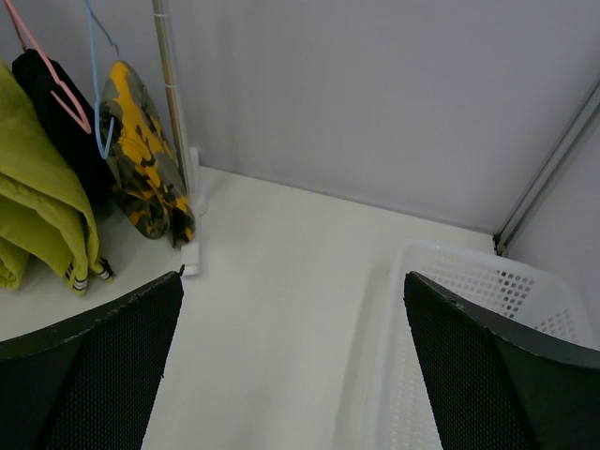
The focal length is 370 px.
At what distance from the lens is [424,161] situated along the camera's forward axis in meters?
0.720

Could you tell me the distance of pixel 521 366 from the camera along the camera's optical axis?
0.071 meters

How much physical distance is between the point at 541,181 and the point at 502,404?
72.1 centimetres

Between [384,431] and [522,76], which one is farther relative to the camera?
[522,76]

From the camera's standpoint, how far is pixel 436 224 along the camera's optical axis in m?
0.762

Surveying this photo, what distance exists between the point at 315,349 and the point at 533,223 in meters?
0.486

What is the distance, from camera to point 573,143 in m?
0.604

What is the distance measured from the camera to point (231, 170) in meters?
0.858

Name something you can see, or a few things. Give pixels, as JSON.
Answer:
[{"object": "white mesh basket", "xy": [506, 289]}]

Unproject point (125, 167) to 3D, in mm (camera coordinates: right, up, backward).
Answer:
(-256, 89, -535)

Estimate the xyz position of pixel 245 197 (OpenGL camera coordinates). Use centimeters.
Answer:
(-11.5, 6.5, -77.0)

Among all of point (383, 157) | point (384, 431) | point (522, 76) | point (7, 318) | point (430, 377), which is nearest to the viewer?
point (430, 377)

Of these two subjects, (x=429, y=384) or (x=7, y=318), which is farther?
(x=7, y=318)

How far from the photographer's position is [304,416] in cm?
46.7

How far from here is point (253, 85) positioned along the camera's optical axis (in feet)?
2.308

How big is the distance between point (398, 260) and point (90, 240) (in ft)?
1.490

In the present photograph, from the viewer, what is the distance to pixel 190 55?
0.695 m

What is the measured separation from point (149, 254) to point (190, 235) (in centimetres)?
8.2
